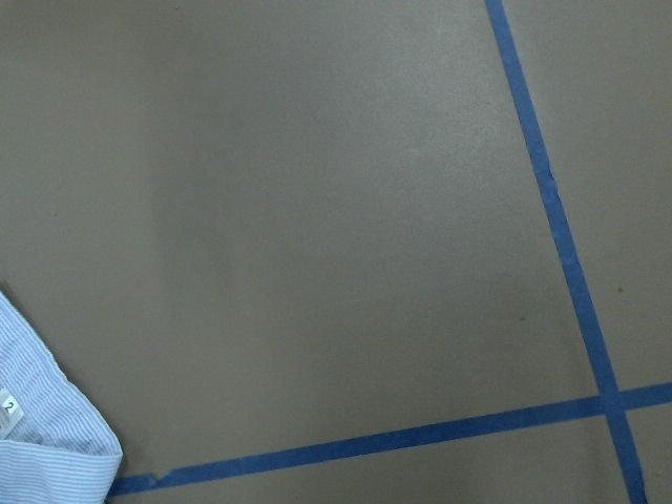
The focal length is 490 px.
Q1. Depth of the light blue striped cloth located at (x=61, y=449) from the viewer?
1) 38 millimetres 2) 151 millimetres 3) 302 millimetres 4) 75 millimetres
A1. 3)

